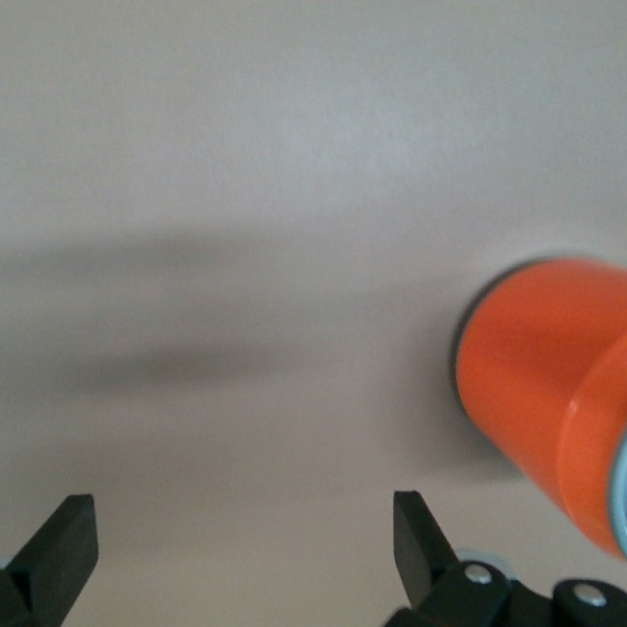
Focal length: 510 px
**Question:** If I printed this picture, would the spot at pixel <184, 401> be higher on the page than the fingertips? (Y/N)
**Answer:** Y

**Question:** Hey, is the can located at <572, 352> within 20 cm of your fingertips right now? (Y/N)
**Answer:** N

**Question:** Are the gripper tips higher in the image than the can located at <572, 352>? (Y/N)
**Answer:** N

